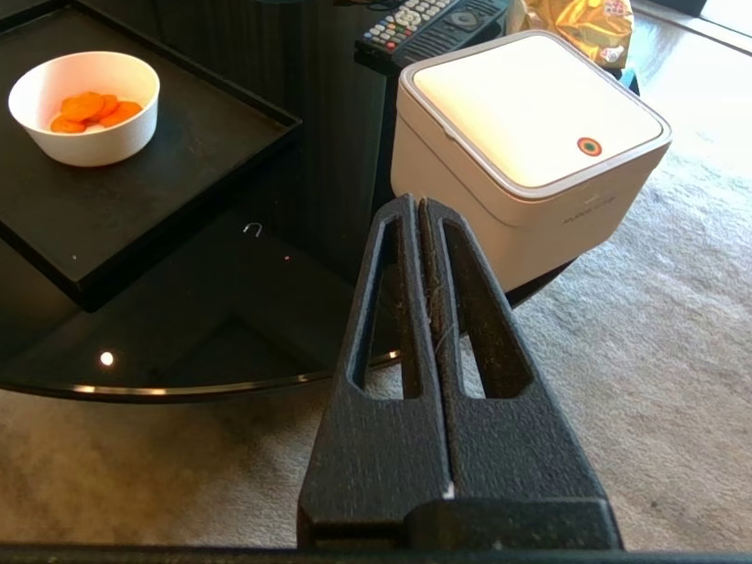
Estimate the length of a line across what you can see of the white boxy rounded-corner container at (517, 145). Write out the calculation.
Actual size ≈ 20.0 cm
Endpoints: (420, 61), (614, 230)
Apparent size = sqrt((614 - 420)^2 + (230 - 61)^2) = 257 px
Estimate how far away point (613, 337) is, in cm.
99.3
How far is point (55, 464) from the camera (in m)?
0.76
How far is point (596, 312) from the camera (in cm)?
102.3
